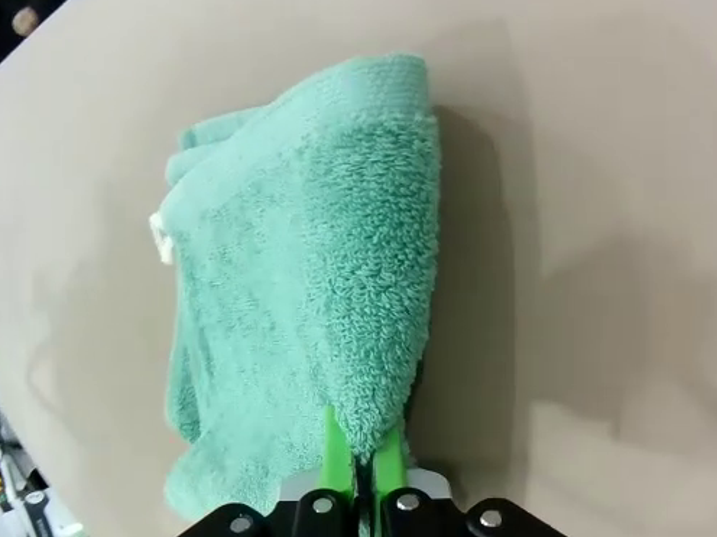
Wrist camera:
- distance from camera to pixel (x=22, y=344) (cm): 58.7
- pixel (x=539, y=381) camera range (cm): 16.4
- pixel (x=100, y=524) vs pixel (x=680, y=152) depth delta (cm): 33.8
